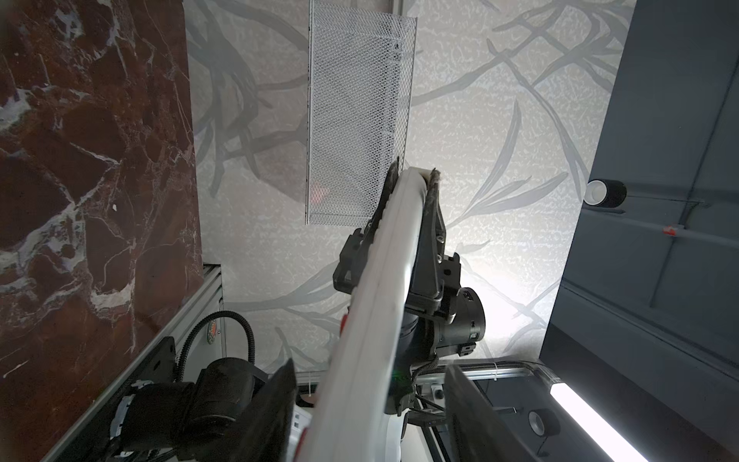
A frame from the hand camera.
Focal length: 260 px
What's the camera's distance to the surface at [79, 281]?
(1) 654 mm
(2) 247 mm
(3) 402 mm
2
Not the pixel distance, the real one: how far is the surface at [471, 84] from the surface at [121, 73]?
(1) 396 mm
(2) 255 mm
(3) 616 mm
3
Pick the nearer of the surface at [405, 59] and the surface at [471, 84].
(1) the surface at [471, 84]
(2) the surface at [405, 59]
2
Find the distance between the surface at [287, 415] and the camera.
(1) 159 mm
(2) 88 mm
2
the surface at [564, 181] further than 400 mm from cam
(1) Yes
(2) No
1
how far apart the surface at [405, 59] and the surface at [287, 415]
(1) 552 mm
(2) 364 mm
1
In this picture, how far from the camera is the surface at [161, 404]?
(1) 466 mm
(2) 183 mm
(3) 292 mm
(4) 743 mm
3
